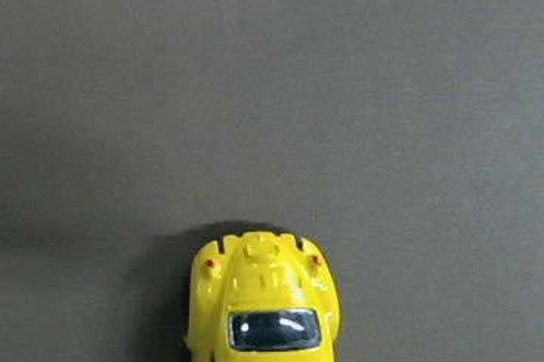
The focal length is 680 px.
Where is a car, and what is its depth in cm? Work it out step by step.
Pixel: (263, 330)
Edge pixels: (189, 349), (333, 352)
Span in the image = √((333 - 189)² + (352 - 349)²) = 144 px
Physical span ≈ 4.3 cm
Depth = focal length · physical span / span in the image = 680 · 4.3 / 144 = 20.3 cm
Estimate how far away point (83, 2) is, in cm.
20.9
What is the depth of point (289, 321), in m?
0.196
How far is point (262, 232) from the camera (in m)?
0.217
